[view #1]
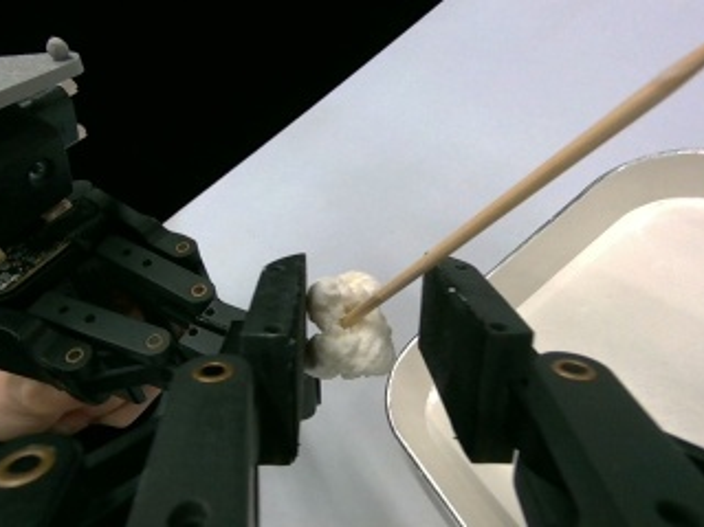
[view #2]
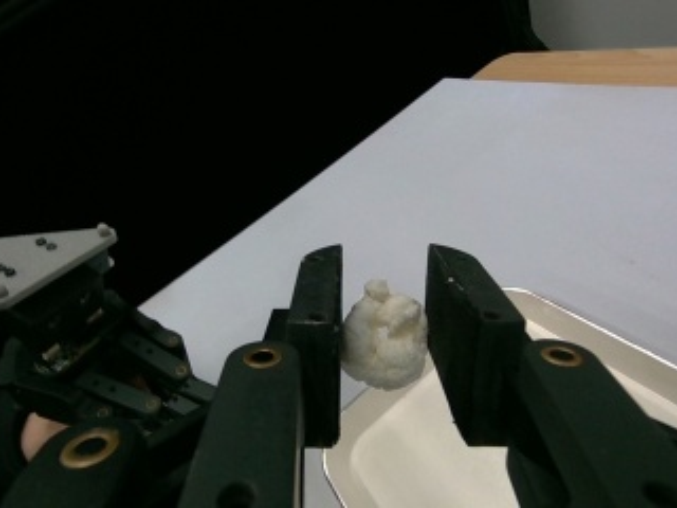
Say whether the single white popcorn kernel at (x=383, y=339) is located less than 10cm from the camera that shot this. yes
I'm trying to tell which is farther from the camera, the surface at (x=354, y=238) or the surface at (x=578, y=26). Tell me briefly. The more distant is the surface at (x=578, y=26).
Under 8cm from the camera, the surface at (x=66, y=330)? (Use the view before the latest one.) no
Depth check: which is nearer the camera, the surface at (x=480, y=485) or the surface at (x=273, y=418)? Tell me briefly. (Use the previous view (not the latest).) Going with the surface at (x=273, y=418).
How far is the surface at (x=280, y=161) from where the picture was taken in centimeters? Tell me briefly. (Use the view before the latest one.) It's roughly 43.1cm from the lens.
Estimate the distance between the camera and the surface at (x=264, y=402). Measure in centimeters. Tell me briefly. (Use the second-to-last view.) 7.0cm, roughly.
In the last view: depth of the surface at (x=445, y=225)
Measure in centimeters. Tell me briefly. Its depth is about 37.3cm.
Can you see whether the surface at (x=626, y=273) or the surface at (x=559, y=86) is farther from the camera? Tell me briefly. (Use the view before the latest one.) The farther one is the surface at (x=559, y=86).
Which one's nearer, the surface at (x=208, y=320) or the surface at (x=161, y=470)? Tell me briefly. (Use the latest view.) That's the surface at (x=161, y=470).
